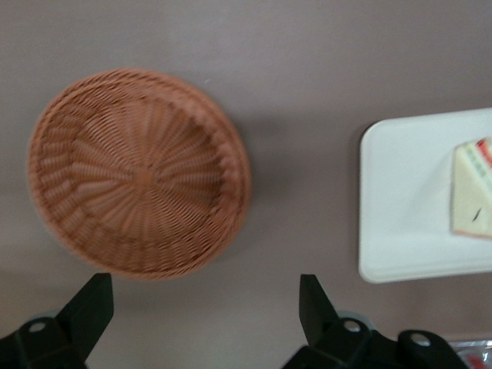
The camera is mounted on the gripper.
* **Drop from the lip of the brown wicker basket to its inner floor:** 0.05m
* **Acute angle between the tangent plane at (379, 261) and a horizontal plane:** 1 deg
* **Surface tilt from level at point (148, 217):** 2 deg
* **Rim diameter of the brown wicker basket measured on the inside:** 0.27m
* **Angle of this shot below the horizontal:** 71 deg
